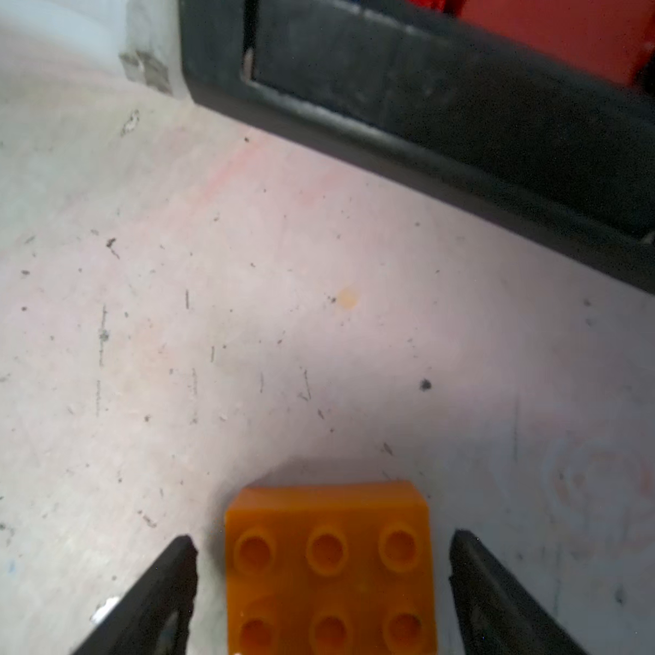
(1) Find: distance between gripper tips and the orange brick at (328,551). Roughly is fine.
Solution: The orange brick at (328,551) is 1 centimetre away.
